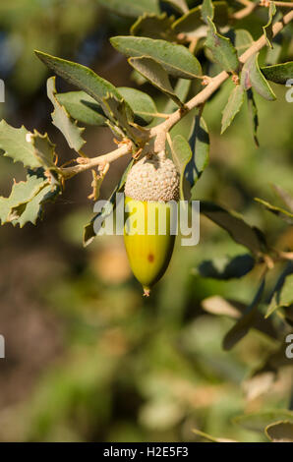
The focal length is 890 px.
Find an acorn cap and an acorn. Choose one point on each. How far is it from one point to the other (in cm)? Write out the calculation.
Acorn cap: at (152, 180), depth ~ 22.8 cm
Acorn: at (150, 217), depth ~ 23.6 cm
Offset across the image ~ 0.9 cm
Depth offset = 23.6 - 22.8 = 0.8 cm
Straight-line distance = sqrt(offset across the image**2 + depth offset**2) = sqrt(0.9**2 + 0.8**2) = 1.2 cm
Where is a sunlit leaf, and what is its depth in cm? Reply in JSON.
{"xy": [160, 54], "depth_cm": 24.0}
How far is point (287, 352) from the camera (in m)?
0.302
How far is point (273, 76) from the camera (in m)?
0.232
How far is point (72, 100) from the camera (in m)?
0.253
